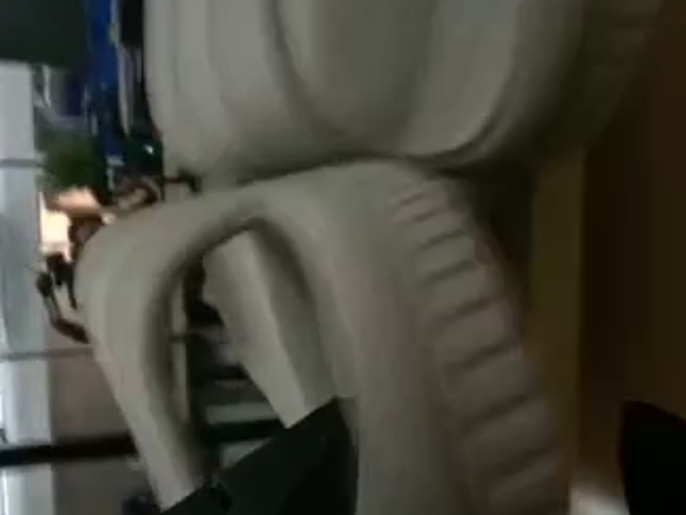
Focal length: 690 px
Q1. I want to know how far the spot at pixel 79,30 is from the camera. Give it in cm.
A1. ~284.1 cm

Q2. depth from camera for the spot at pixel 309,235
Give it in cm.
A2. ~10.7 cm

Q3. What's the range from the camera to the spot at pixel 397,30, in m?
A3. ~0.119 m

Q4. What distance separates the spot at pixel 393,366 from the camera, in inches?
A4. ~3.9 in

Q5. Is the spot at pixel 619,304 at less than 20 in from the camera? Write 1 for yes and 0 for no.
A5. 1

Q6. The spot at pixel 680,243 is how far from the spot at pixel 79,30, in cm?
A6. ~302.2 cm

